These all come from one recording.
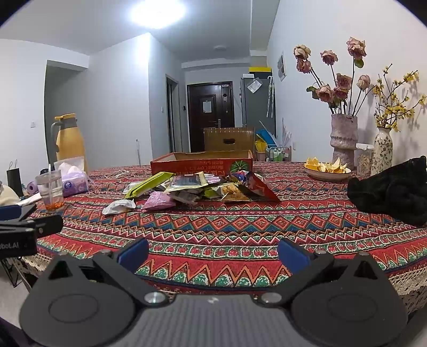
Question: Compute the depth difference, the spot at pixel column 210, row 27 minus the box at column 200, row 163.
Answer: Roughly 1.90 metres.

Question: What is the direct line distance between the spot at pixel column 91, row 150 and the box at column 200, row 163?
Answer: Roughly 3.47 metres.

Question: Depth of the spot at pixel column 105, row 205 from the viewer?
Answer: Roughly 0.45 metres.

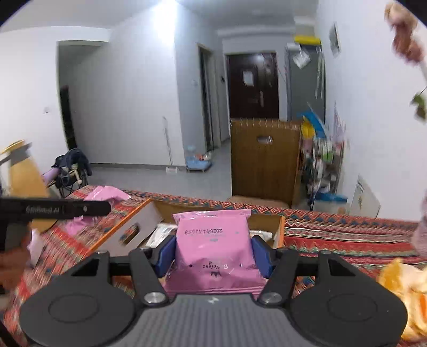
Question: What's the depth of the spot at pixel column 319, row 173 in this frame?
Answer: Roughly 1.75 metres.

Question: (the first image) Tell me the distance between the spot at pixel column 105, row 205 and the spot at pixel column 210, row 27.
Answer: Roughly 3.51 metres.

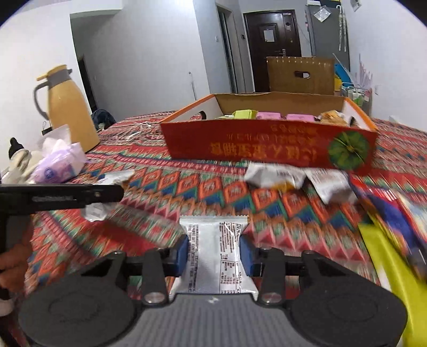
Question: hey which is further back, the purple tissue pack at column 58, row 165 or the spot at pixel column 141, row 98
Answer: The spot at pixel column 141, row 98.

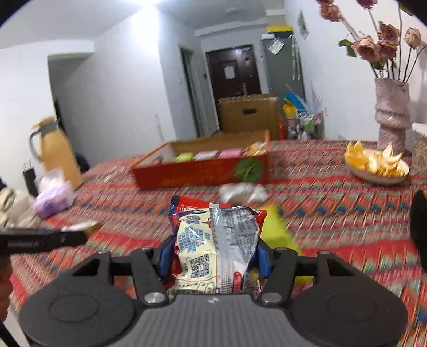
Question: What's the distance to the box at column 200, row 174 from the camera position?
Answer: Roughly 0.42 metres.

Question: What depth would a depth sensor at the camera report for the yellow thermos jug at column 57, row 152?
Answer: Roughly 0.56 metres.

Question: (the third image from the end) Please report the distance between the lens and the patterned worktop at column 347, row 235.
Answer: Roughly 0.40 metres.

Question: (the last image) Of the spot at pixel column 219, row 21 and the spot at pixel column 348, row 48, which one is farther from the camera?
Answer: The spot at pixel column 219, row 21.

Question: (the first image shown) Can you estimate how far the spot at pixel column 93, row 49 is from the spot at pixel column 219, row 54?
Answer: Roughly 2.80 metres.

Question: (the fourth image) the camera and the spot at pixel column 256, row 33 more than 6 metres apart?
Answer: No.

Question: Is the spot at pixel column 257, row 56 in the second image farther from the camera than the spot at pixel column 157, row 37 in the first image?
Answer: Yes.

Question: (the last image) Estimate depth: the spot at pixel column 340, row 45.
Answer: Roughly 0.37 metres.

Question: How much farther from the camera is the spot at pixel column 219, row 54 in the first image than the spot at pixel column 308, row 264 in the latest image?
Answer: 3.74 metres.

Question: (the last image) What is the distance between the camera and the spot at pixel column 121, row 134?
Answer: Roughly 3.14 metres.

